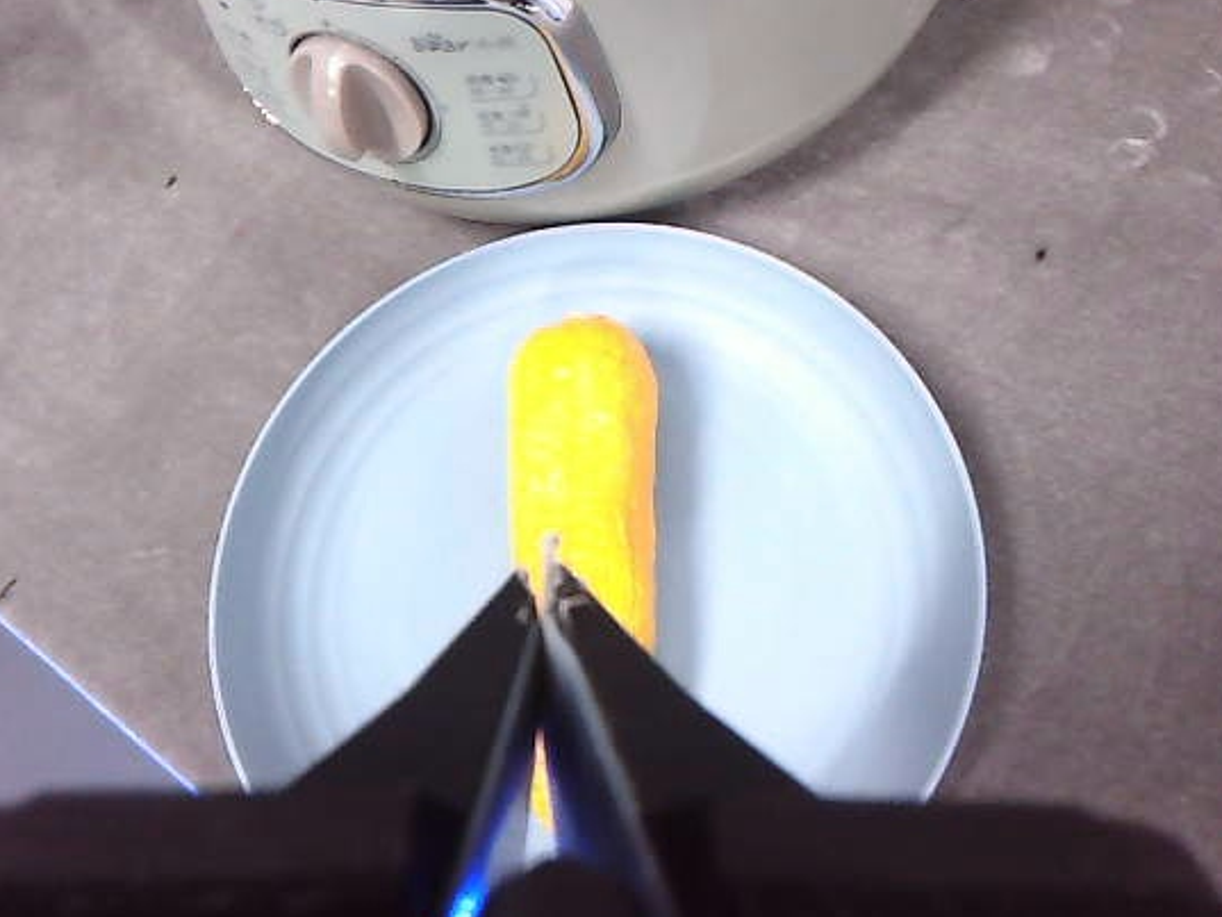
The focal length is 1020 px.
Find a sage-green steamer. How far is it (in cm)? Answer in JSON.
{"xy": [752, 14], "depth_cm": 25.4}
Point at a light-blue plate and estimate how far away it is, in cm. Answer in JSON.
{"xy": [822, 538], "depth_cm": 27.2}
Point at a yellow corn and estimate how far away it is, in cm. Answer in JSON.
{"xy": [585, 453], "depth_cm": 25.6}
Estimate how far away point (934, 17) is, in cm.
34.1
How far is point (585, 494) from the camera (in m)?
0.254
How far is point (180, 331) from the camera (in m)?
0.357
